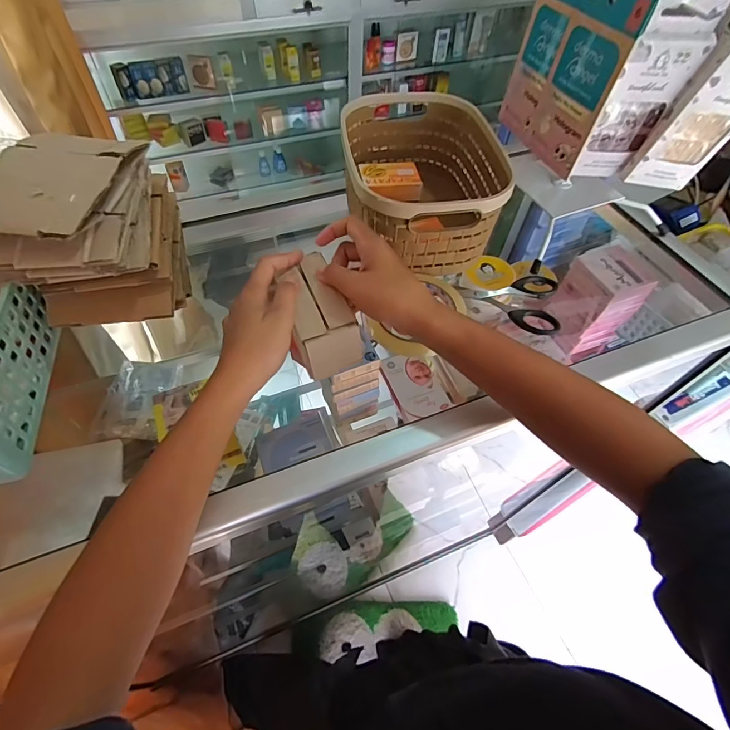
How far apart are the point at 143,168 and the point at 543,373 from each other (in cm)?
39.2

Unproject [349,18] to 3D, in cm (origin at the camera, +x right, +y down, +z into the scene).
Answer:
(-5.6, -122.7, 143.1)

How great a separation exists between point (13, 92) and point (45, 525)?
2.727ft

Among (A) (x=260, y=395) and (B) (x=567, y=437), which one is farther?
(A) (x=260, y=395)

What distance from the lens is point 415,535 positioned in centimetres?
126.1

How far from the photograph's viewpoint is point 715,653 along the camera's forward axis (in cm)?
23.5

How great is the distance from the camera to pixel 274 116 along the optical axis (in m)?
1.651

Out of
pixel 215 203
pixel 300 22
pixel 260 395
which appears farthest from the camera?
pixel 215 203

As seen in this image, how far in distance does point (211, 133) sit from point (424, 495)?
1580mm

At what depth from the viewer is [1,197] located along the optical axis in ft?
0.995

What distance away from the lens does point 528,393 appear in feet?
1.016

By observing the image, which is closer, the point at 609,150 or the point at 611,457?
the point at 611,457

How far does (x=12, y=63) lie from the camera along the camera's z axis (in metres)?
0.749

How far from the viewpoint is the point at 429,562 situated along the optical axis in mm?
1234

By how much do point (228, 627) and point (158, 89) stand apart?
1720 millimetres

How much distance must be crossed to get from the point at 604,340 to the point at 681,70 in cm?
37.3

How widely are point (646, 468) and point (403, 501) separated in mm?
1092

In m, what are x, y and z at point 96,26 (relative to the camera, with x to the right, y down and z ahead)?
(-0.936, -1.181, 1.387)

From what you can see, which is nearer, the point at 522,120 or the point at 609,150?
the point at 609,150

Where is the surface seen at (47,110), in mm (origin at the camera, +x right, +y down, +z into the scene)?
(-651, -522, 815)

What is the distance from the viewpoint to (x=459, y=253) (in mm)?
428

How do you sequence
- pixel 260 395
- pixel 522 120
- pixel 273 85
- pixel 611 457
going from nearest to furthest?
pixel 611 457 < pixel 522 120 < pixel 260 395 < pixel 273 85

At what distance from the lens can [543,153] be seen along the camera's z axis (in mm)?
430
